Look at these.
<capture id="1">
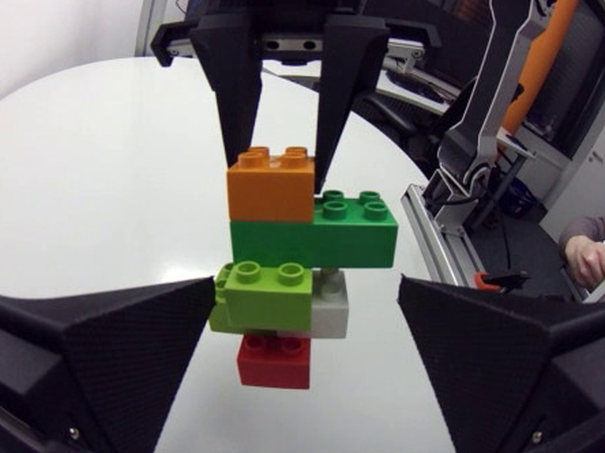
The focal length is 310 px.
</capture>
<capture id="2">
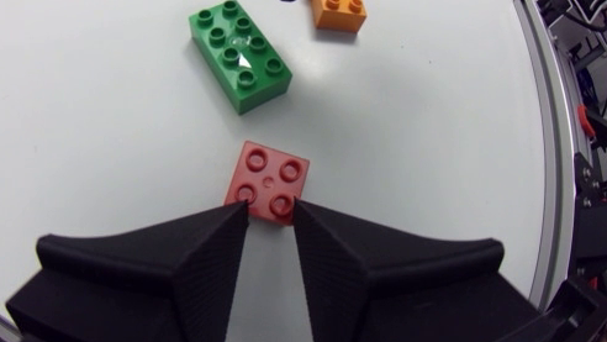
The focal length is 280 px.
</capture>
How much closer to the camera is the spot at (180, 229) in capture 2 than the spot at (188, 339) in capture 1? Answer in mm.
20 mm.

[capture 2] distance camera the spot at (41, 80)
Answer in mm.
117 mm.

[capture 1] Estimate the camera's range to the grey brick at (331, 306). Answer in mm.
122 mm.

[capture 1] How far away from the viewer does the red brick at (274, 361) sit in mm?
119 mm.

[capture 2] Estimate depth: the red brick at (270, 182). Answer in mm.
123 mm.

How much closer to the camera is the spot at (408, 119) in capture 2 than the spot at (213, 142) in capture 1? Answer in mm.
314 mm.

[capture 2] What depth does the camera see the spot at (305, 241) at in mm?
103 mm.

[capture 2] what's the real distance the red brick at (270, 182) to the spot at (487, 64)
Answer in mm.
236 mm.

